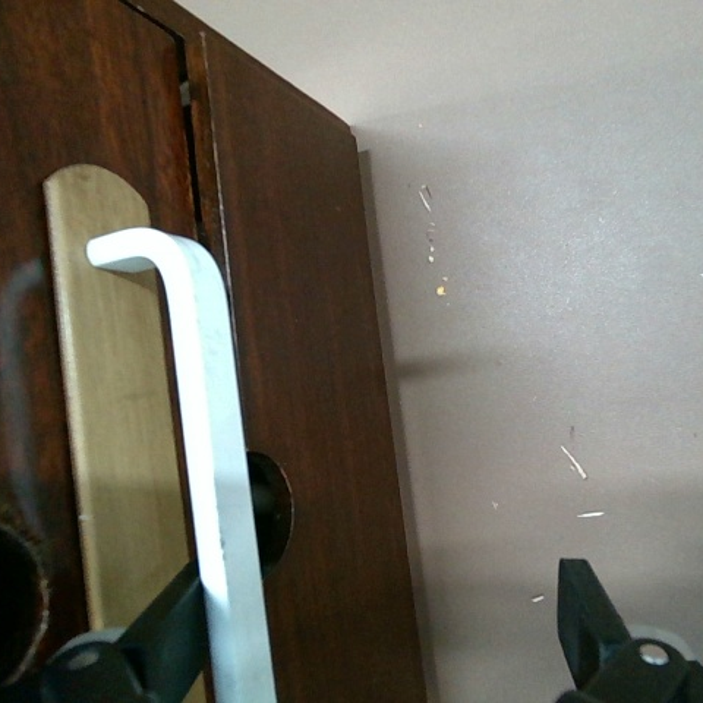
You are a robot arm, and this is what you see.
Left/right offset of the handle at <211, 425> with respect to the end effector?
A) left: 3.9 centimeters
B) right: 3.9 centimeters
A
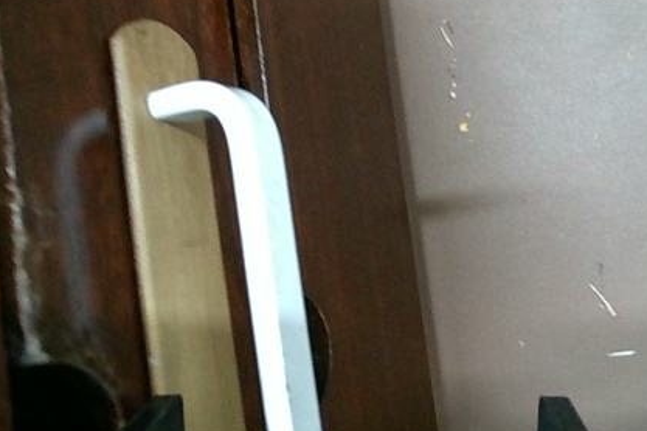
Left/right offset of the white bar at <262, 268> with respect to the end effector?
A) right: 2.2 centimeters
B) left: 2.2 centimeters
B
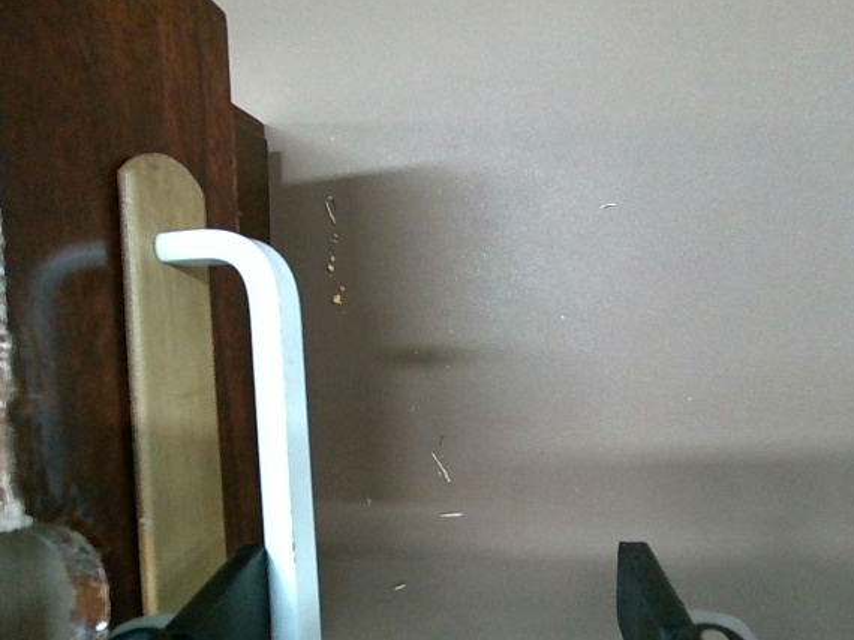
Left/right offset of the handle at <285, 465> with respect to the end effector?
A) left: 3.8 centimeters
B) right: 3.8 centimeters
A
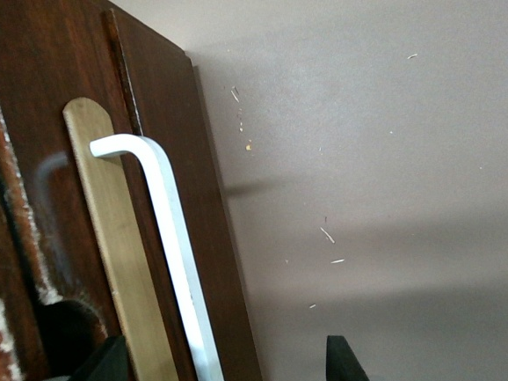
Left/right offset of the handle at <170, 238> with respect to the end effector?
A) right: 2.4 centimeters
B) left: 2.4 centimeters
B
